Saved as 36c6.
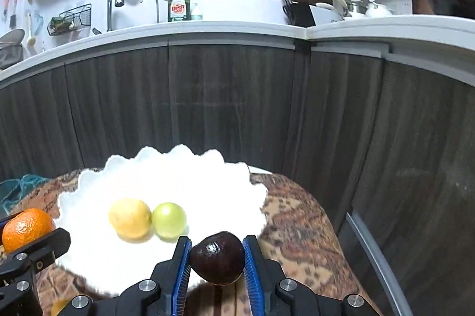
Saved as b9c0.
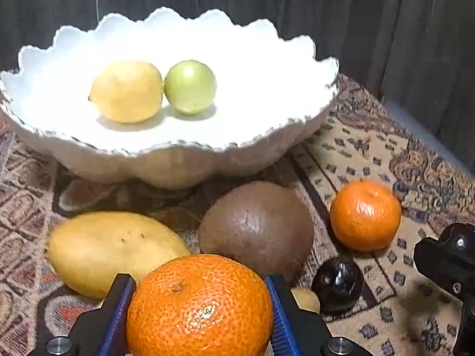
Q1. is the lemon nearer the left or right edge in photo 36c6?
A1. left

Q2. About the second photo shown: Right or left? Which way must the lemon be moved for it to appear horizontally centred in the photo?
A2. right

